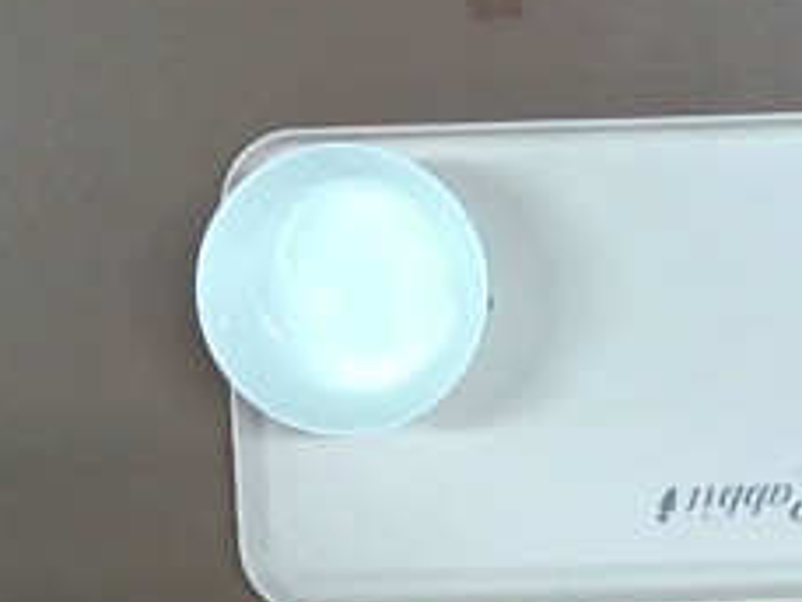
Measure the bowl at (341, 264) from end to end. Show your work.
Actual size ≈ 11.9 cm
Opposite edges: (197, 288), (485, 288)
Size in pixels = 485 - 197 = 288 px
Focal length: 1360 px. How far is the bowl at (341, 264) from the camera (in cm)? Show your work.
Distance = focal length × actual size / size in pixels = 1360 × 11.9 / 288 = 56.2 cm
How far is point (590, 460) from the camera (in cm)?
61.3
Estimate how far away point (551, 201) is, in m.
0.602
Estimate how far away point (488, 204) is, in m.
0.602
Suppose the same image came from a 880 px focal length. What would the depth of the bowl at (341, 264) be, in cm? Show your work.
Distance = focal length × actual size / size in pixels = 880 × 11.9 / 288 = 36.4 cm
